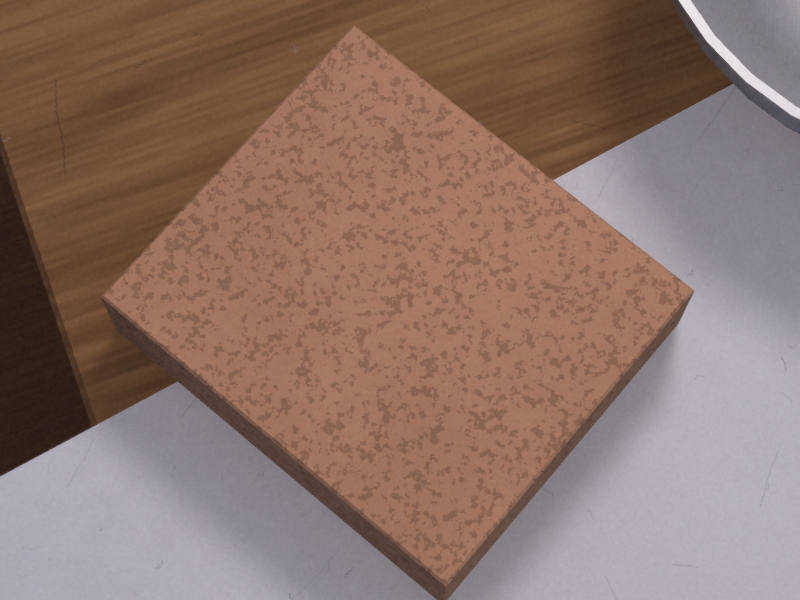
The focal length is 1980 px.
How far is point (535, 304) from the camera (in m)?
0.564
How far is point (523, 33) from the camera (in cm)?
62.8
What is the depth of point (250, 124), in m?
0.619
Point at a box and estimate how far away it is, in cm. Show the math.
Pixel: (397, 310)
Edge pixels: (227, 161), (571, 449)
Apparent size = sqrt((571 - 227)^2 + (449 - 161)^2) = 449 px
True size ≈ 13.0 cm
Distance from the camera = focal length * true size / apparent size = 1980 * 13.0 / 449 = 57.3 cm
